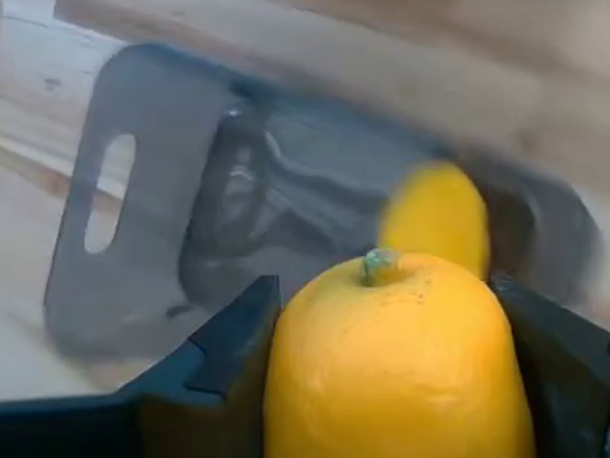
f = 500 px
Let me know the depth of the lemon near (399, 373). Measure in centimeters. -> The lemon near (399, 373) sits about 7.0 cm away.
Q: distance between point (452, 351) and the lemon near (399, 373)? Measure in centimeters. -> My estimate is 0.9 cm.
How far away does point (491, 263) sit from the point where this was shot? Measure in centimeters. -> Roughly 23.6 cm.
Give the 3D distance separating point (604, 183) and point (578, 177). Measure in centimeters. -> Close to 1.1 cm.
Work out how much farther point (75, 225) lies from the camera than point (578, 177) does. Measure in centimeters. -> Depth difference is 11.3 cm.
